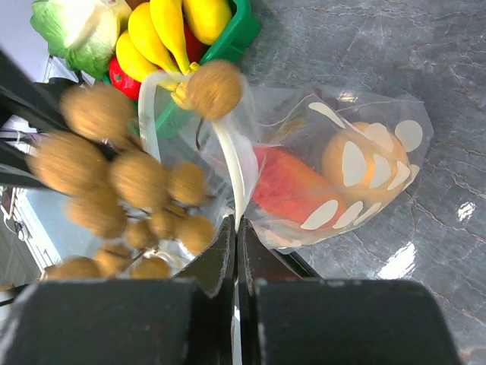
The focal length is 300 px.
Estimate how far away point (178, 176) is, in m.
0.158
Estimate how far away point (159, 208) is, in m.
0.150
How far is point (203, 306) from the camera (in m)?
0.043
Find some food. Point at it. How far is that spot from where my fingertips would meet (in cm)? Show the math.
Where the fingertips would meet: at (237, 224), depth ~ 14.9 cm
Food: at (68, 163), depth ~ 13.0 cm
Ahead = object depth - fingertip depth = 13.0 - 14.9 = -1.9 cm
Right of the fingertips ~ -7.4 cm
Down from the fingertips ~ -2.9 cm
Distance = sqrt(ahead**2 + right**2 + down**2) = sqrt((-1.9)**2 + (-7.4)**2 + (-2.9)**2) = 8.2 cm
